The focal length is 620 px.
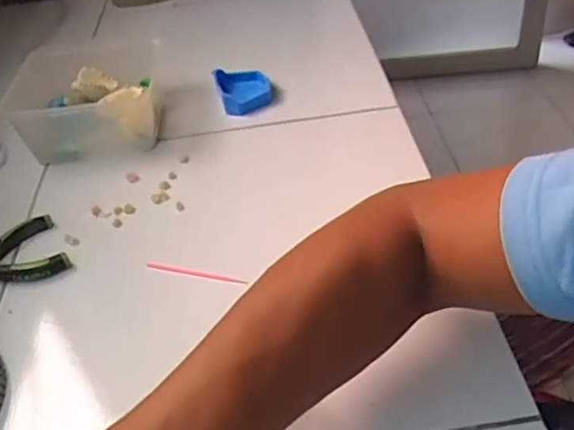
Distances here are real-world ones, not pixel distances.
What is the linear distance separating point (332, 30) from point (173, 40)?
281 millimetres

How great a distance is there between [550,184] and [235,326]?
0.185 meters

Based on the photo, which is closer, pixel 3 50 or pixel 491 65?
pixel 3 50

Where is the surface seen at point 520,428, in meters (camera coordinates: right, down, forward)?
(0.150, 0.137, 0.396)

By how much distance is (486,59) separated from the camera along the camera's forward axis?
1.972 metres

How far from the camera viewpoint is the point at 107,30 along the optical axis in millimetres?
1017

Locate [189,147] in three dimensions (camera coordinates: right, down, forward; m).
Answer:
(-0.106, -0.075, 0.683)

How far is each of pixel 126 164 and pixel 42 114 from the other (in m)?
0.096

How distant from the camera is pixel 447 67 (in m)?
1.988

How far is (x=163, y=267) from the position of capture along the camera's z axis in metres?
0.547

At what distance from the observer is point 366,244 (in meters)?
0.370

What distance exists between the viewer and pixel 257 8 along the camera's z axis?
40.39 inches

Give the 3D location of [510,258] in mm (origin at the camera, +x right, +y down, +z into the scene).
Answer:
(121, 23, 332)

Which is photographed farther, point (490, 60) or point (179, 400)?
point (490, 60)

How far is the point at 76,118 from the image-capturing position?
0.647 m

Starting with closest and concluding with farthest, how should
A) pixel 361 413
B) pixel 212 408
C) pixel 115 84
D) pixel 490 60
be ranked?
pixel 212 408 < pixel 361 413 < pixel 115 84 < pixel 490 60

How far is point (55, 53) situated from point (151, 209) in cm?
29.3

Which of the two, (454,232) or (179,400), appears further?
(454,232)

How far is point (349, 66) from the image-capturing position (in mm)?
1182

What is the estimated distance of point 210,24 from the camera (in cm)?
104.0

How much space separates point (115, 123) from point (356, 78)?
2.173 ft

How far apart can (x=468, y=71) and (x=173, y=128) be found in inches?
59.85

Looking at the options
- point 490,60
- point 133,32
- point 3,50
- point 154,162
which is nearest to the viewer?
point 154,162
